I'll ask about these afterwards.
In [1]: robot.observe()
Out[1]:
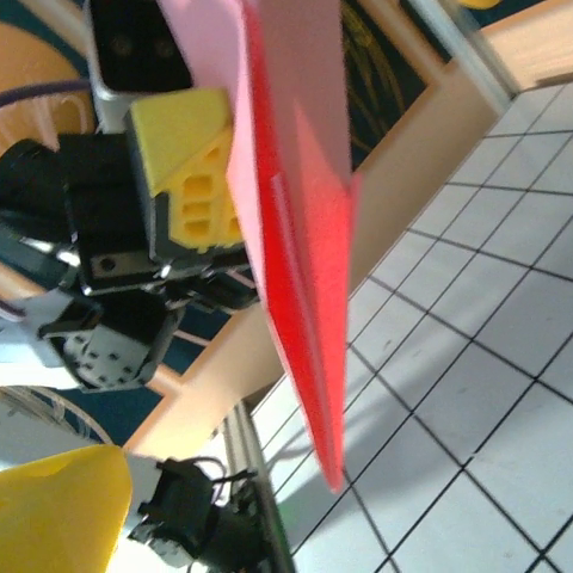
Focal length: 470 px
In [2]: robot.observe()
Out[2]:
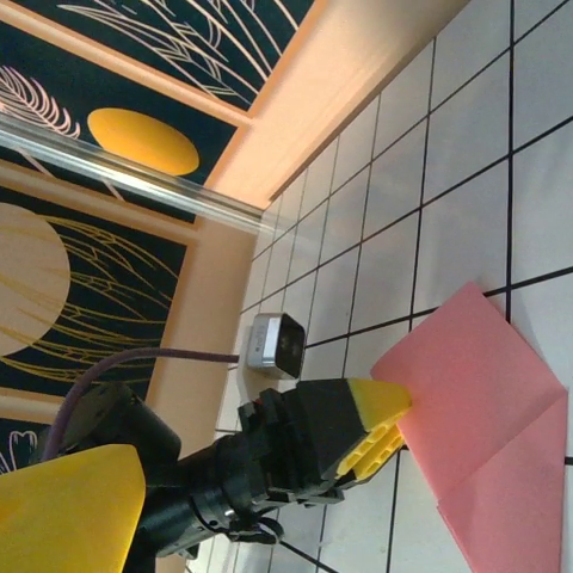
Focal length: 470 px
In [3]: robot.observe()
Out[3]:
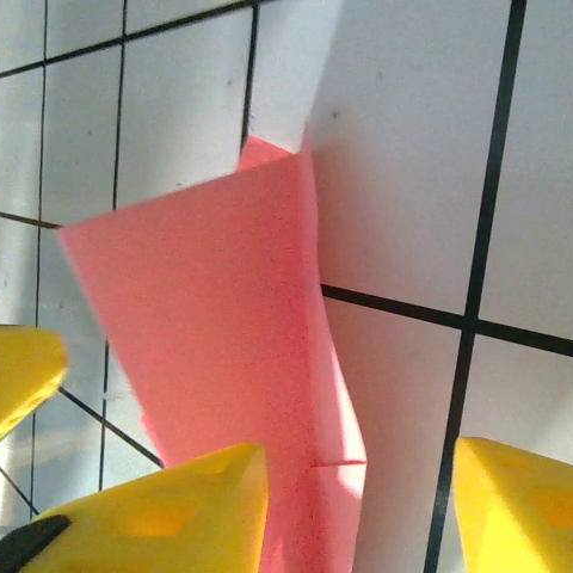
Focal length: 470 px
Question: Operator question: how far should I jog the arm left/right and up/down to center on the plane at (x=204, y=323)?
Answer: 0.042 m left, 0.006 m up

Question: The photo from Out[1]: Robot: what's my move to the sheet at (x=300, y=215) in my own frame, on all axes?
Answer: 0.016 m left, 0.032 m up, 0.062 m forward

